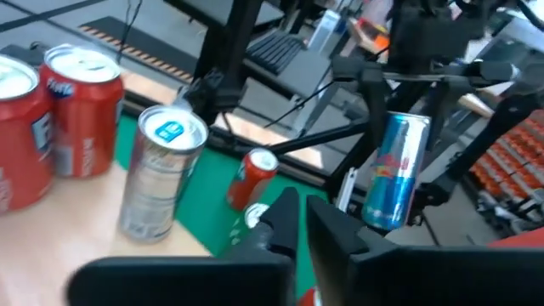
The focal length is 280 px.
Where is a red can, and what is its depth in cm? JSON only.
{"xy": [80, 73], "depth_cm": 22.9}
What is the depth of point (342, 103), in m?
2.43
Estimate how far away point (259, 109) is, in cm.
281.3
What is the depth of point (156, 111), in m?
0.22
